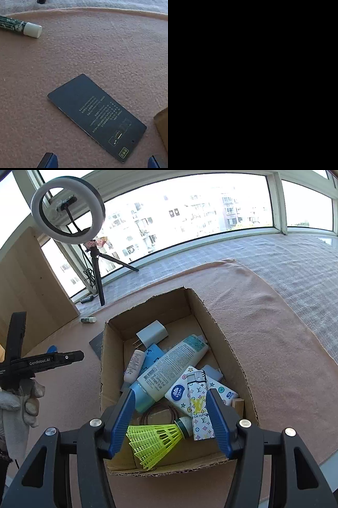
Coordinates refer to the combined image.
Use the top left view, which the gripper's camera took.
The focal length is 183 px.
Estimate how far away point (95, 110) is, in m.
0.18
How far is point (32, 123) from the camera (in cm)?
15.8
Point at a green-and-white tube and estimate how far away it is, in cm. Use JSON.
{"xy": [15, 25], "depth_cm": 17.9}
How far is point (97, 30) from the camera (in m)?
0.23
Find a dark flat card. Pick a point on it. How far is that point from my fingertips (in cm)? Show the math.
Where the fingertips would meet: at (102, 155), depth ≈ 13.1 cm
Dark flat card: at (97, 116), depth ≈ 18.2 cm
Forward = object depth − fingertip depth = 18.2 − 13.1 = 5.1 cm
Right of the fingertips ≈ -0.6 cm
Down from the fingertips ≈ -2.6 cm
Total distance = √(forward² + right² + down²) = √(5.1² + (-0.6)² + (-2.6)²) = 5.8 cm
